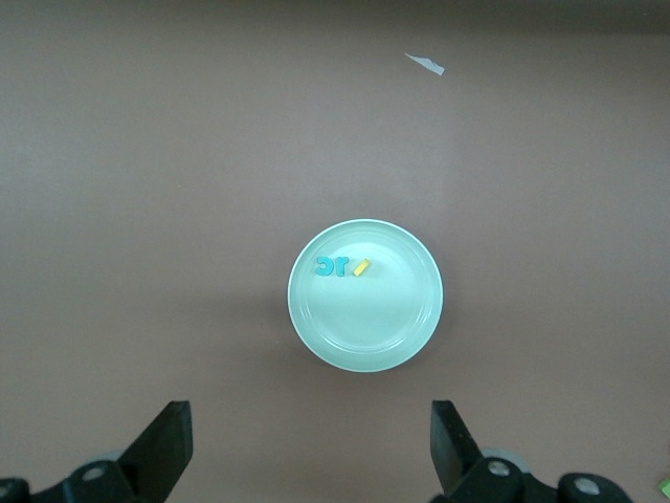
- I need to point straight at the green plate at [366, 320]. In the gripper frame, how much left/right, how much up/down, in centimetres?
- Move 4.8 cm right and 5.5 cm down.
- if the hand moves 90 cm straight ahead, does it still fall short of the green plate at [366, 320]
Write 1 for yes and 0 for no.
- 0
